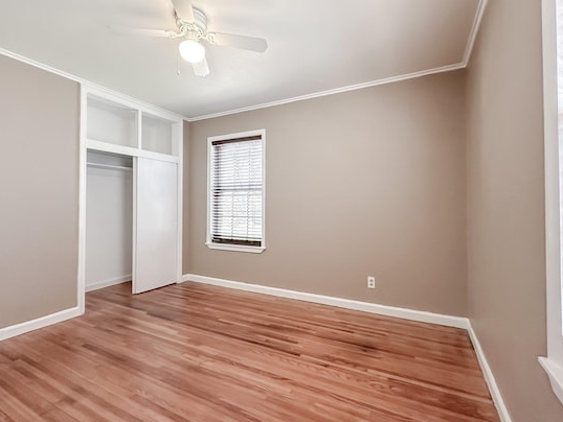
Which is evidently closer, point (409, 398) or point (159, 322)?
point (409, 398)

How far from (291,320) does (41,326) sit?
2.51m

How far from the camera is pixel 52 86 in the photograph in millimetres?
2810

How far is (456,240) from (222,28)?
9.43 ft

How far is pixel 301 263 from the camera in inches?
134

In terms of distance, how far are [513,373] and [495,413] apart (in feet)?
1.44

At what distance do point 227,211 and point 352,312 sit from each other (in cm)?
225

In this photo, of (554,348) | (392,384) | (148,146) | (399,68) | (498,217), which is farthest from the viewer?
(148,146)

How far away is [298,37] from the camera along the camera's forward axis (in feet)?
7.05

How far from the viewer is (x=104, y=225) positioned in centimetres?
412

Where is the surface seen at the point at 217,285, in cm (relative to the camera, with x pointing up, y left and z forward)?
(-114, 97, 410)

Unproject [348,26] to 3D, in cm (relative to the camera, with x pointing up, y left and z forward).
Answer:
(145, -53, 200)

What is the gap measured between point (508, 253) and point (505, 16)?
1215mm

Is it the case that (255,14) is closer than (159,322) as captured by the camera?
Yes

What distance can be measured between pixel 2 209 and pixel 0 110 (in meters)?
0.91

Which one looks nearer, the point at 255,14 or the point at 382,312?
the point at 255,14

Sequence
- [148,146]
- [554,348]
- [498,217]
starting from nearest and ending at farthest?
1. [554,348]
2. [498,217]
3. [148,146]

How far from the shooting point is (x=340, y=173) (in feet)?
10.2

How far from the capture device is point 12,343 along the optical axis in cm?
246

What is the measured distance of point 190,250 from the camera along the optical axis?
14.4 ft

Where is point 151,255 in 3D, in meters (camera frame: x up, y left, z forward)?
(-0.63, 1.86, 3.89)

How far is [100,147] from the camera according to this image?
3257 mm

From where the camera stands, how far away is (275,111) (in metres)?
3.56
